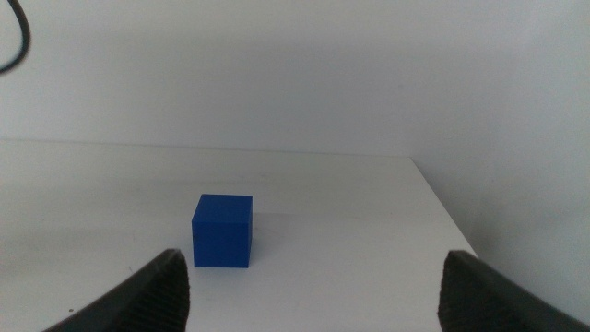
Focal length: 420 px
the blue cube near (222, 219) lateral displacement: 7 centimeters left
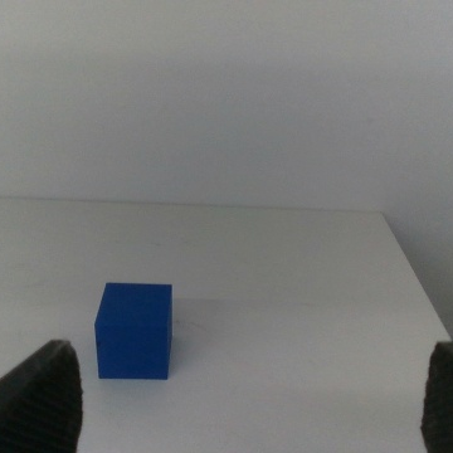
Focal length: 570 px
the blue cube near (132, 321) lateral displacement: 7 centimeters left
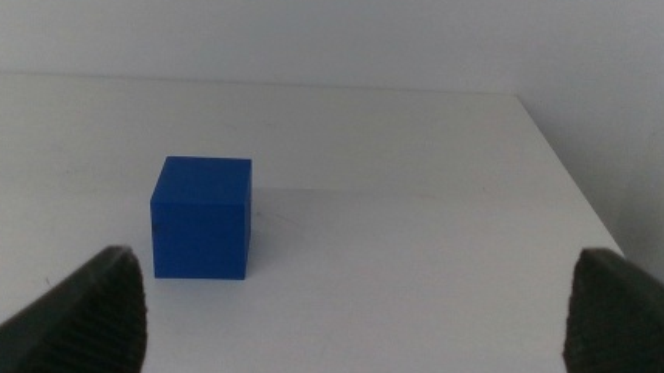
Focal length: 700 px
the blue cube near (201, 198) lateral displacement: 7 centimeters left
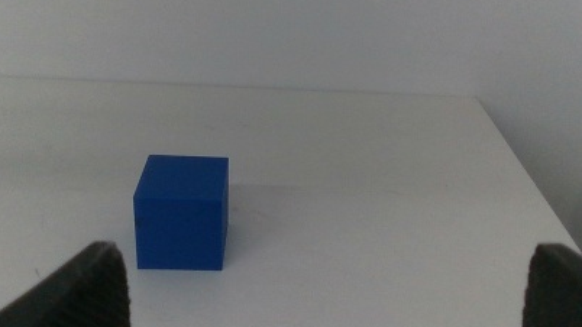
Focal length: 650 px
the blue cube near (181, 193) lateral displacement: 7 centimeters left
